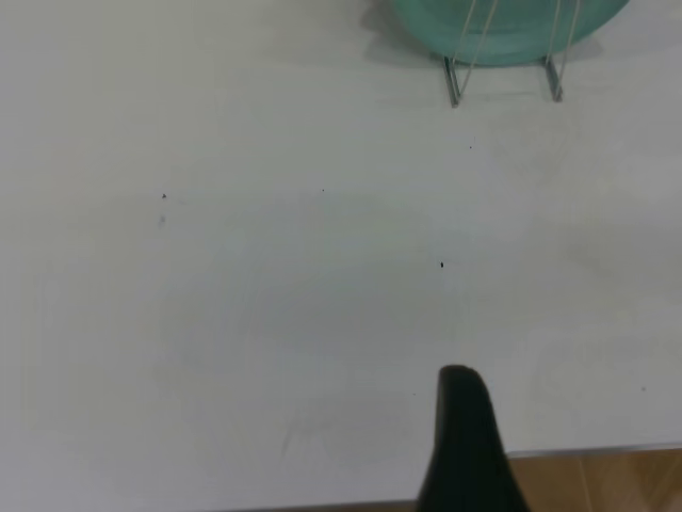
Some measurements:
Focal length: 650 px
The distance from the camera to the point at (x=139, y=128) is 0.528 meters.
The distance from the camera to the point at (x=367, y=120) is 0.530 meters.
The distance between the lens and the point at (x=596, y=228) is 0.482 meters.
The distance between the lens and the point at (x=612, y=254) is 0.472 meters.
